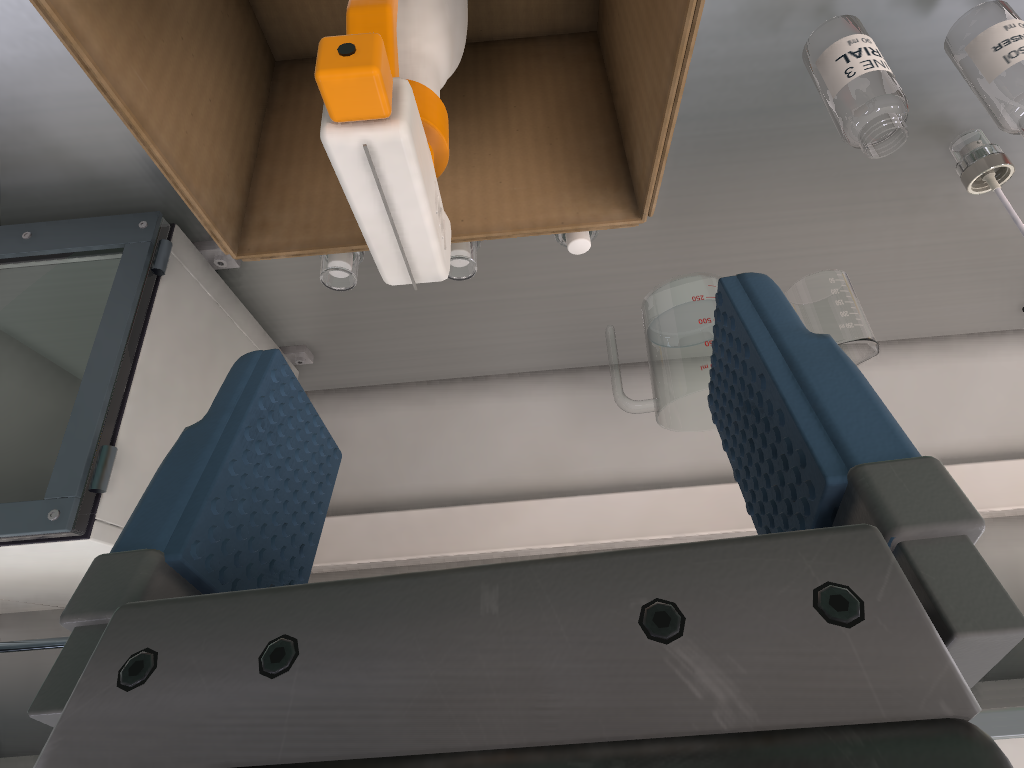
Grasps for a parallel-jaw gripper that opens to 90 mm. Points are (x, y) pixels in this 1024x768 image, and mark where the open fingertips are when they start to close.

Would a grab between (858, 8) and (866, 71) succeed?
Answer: Yes

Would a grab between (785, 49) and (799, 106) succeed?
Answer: No

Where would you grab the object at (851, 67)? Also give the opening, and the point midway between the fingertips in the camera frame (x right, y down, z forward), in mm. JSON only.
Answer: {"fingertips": [[797, 67], [896, 29]], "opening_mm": 59, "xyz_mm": [218, -218, 363]}

